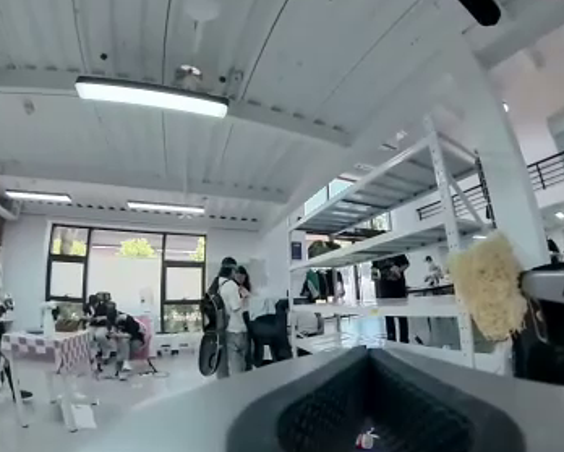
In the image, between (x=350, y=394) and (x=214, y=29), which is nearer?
(x=350, y=394)

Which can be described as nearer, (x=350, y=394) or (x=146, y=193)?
(x=350, y=394)

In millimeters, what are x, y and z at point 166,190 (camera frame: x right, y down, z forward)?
(-1827, -545, 3930)

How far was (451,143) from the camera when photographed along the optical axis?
43.76 inches

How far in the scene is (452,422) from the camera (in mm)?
46

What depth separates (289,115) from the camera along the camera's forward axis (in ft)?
8.491

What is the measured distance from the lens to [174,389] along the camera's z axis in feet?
9.685

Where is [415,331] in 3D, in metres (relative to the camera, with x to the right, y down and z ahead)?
(2.297, 1.950, 3.745)

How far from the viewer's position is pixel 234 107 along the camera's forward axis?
2.393 metres

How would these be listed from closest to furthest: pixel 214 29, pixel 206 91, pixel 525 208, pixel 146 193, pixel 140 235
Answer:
1. pixel 525 208
2. pixel 214 29
3. pixel 206 91
4. pixel 146 193
5. pixel 140 235

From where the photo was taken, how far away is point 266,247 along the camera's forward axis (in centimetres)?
573.8

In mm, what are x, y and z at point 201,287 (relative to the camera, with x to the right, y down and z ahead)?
(-1803, 1332, 5554)

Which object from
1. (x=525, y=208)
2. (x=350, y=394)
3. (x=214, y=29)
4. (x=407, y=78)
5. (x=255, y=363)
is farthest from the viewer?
(x=255, y=363)

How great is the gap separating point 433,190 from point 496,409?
2021 millimetres

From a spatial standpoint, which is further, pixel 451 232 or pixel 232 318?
pixel 232 318

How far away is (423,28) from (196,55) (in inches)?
73.04

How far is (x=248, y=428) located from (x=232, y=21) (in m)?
2.224

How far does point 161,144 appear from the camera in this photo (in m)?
3.147

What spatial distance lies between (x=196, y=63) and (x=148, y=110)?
0.884 meters

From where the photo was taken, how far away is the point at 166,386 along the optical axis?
3.069 m

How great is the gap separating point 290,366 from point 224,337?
9.488 ft

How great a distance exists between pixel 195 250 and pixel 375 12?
5487 millimetres

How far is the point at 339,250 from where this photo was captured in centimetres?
182.3
